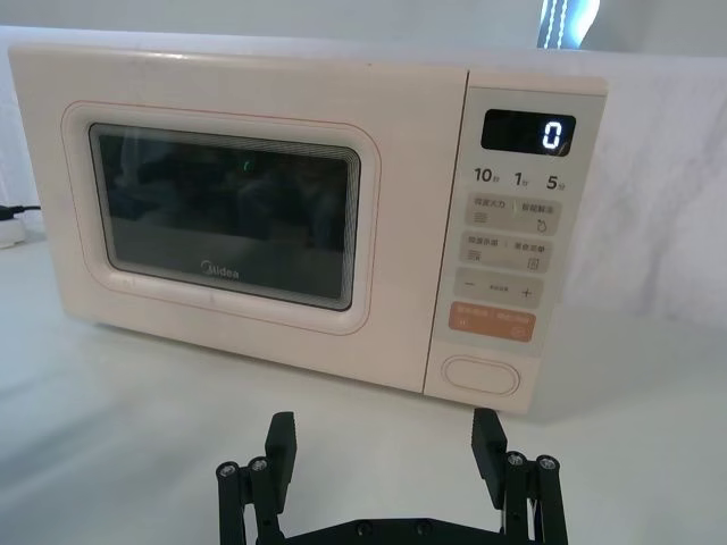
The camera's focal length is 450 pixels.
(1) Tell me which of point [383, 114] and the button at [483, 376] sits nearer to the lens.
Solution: point [383, 114]
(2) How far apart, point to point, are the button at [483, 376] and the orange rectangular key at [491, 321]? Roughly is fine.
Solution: 2 inches
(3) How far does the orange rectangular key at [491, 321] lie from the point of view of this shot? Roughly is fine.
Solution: 13 inches
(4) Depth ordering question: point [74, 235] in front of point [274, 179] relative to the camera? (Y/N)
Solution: N
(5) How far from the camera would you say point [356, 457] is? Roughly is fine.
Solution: 12 inches
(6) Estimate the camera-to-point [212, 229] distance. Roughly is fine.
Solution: 14 inches
